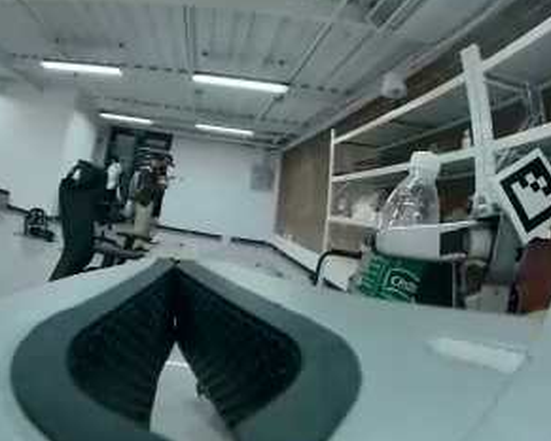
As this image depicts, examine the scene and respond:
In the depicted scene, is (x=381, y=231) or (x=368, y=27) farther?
(x=368, y=27)

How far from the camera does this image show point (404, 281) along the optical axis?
0.271 m

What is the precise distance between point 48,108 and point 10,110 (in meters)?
0.789

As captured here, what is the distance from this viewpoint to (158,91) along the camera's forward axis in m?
4.334

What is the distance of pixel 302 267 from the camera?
534.3 cm

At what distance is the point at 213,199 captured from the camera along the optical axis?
548.7 centimetres

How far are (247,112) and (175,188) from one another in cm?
200.0

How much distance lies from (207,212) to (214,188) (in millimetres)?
499

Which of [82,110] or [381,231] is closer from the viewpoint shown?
[381,231]

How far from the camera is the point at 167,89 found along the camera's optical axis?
4.241 metres

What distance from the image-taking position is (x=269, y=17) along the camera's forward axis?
7.721ft

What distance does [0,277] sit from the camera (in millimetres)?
1792

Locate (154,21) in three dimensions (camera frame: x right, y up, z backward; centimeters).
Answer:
(-116.5, 206.0, -229.9)

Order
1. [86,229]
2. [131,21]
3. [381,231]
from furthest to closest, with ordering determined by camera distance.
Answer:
[131,21] → [86,229] → [381,231]

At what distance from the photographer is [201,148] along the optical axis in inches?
205.44

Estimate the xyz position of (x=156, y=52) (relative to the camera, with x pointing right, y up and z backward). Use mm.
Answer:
(-1438, 2134, -2989)

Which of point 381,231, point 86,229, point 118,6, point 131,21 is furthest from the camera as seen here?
point 131,21

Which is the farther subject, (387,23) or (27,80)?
(27,80)

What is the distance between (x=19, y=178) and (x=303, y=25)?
5118 millimetres

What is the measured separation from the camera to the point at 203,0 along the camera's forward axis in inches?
71.75

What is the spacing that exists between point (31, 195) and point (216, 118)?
3.760 m

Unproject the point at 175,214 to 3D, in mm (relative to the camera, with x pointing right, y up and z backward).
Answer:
(-1859, 46, -5308)

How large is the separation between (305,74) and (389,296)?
391.2 centimetres
